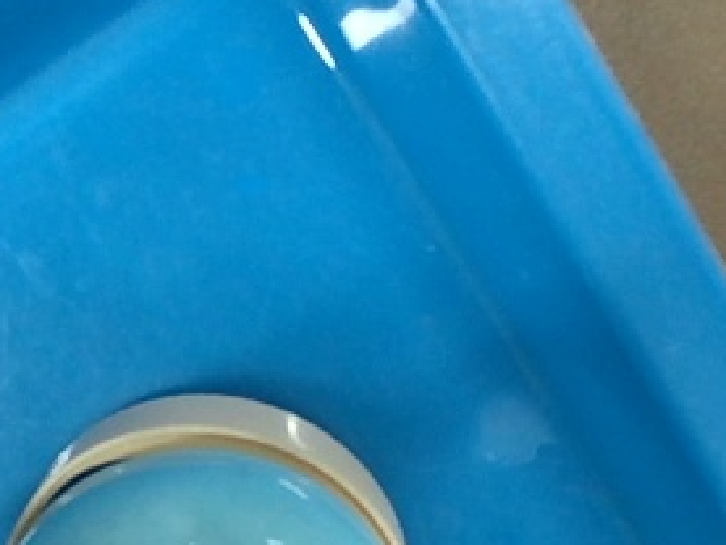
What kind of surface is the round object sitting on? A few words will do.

a shiny blue tray

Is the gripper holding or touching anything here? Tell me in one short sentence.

No gripper fingers are in view, and nothing can be seen being held.

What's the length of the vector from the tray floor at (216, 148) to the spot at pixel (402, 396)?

~4.7 cm

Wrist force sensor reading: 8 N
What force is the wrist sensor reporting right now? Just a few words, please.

8 N

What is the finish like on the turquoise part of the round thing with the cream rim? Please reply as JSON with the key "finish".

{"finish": "smooth and glossy"}

